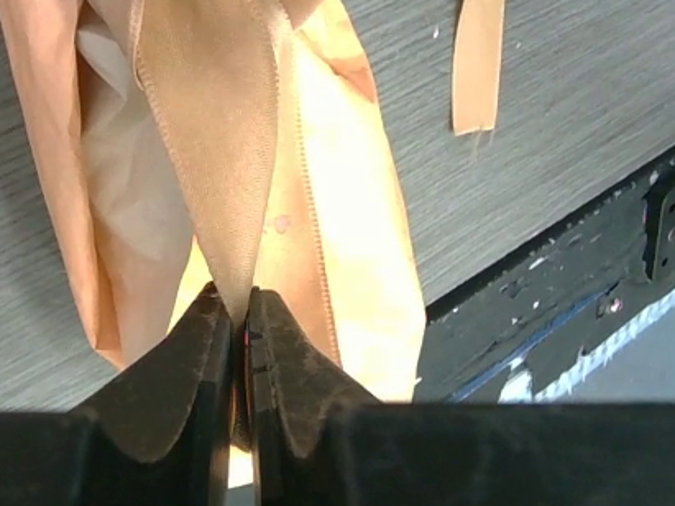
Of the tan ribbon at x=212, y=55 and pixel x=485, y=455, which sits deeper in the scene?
the tan ribbon at x=212, y=55

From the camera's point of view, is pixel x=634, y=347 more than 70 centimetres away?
nope

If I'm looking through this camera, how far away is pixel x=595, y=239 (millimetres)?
about 410 millimetres

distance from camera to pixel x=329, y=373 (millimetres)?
about 94 millimetres

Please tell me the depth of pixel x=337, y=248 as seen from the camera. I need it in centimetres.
about 18.1 centimetres

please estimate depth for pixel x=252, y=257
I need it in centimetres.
about 12.6 centimetres

